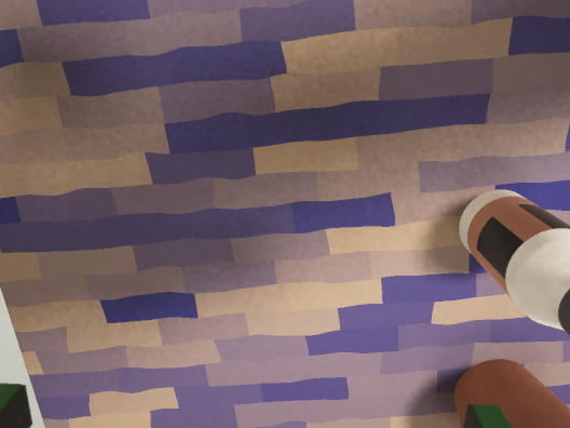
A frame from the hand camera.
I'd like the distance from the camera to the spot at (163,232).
296 mm
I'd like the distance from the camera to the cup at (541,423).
250 mm
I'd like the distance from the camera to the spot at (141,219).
294 mm
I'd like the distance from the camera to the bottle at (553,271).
200 mm
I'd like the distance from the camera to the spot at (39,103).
273 mm
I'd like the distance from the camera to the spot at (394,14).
255 mm
